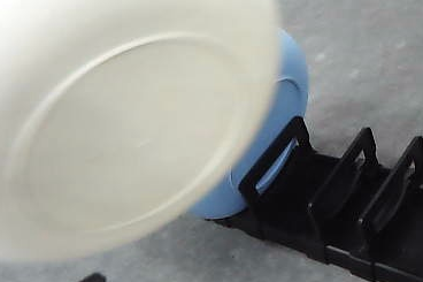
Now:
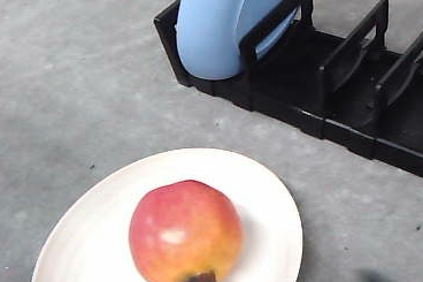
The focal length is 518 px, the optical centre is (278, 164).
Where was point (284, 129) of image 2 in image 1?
[293, 256]
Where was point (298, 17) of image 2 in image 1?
[297, 145]
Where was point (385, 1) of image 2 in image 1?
[367, 129]
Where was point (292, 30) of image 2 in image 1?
[294, 157]
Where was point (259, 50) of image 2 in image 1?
[260, 185]
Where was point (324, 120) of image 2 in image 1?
[325, 247]
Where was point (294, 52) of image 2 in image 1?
[299, 176]
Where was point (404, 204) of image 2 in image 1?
out of view
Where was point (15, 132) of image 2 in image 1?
out of view
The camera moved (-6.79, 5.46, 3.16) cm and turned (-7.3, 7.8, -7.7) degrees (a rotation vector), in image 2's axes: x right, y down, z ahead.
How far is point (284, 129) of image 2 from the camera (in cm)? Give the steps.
Same point in image 1: (293, 256)
Lens distortion: small
With the camera's turn undone = (293, 256) rotated by (7.3, -7.8, 7.7) degrees = (215, 186)
Parallax in x = 215 - 284 = -69 px
Pixels from centre = 215 - 278 = -63 px
Depth = (focal length × move right - pixels from centre × move ahead) / parallax = (518 × (-6.79) - (-63) × 3.16) / (-69) = (-3517.22 - (-199.08)) / (-69) = -3318.14 / (-69) = 48.1 cm
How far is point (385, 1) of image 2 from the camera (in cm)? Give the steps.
Same point in image 1: (367, 129)
Lens distortion: small
With the camera's turn undone = (367, 129) rotated by (7.3, -7.8, 7.7) degrees = (305, 70)
Parallax in x = 305 - 385 = -80 px
Pixels from centre = 305 - 278 = 27 px
Depth = (focal length × move right - pixels from centre × move ahead) / parallax = (518 × (-6.79) - 27 × 3.16) / (-80) = (-3517.22 - 85.32) / (-80) = -3602.54 / (-80) = 45.0 cm
